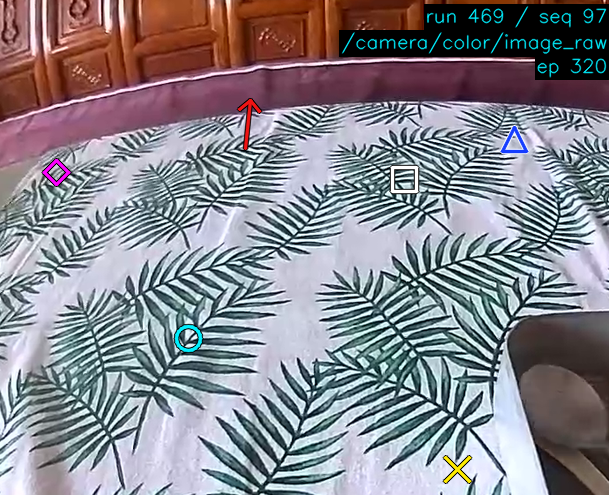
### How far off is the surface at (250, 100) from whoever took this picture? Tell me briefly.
I'd say 1023 mm.

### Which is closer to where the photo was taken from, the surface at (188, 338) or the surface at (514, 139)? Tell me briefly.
I'd say the surface at (188, 338).

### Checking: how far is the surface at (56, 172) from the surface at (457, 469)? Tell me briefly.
Roughly 571 mm.

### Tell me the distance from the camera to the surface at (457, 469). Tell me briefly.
It's 249 mm away.

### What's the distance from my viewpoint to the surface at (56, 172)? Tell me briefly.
The depth is 615 mm.

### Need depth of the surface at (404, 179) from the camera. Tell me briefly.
Looks like 487 mm.

